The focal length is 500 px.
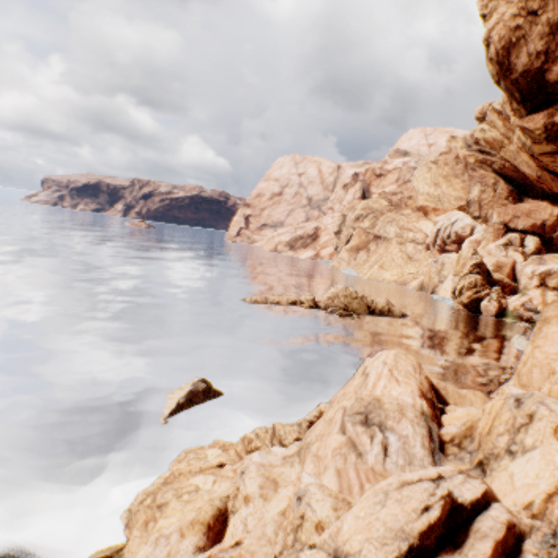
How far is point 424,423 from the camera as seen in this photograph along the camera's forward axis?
10.2 m

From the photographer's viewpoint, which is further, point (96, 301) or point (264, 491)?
point (96, 301)

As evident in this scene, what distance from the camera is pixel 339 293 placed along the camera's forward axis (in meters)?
51.6

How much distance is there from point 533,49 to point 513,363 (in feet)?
77.3

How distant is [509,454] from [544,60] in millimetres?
34561

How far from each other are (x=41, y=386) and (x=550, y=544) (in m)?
22.0

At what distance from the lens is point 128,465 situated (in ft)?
58.2

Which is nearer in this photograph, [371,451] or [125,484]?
[371,451]

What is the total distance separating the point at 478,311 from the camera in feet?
203

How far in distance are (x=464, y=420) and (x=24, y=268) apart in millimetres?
52867

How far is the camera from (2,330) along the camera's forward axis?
105ft

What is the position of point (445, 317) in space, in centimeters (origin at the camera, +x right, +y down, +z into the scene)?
(1922, 443, 5590)

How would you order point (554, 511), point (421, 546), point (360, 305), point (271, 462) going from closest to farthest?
point (421, 546)
point (554, 511)
point (271, 462)
point (360, 305)

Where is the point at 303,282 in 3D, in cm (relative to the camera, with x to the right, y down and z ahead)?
(383, 55, 7076)

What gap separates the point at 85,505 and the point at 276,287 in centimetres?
4839

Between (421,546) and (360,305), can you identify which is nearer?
(421,546)

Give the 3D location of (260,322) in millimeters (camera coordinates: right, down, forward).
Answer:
(-1230, 3577, 42288)

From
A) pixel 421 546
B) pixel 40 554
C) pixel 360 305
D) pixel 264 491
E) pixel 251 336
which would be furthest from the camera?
pixel 360 305

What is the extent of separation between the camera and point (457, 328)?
1969 inches

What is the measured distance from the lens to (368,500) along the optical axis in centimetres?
780

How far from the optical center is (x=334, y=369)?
102 ft

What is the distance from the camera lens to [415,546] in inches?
265

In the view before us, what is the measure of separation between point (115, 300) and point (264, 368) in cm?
1943
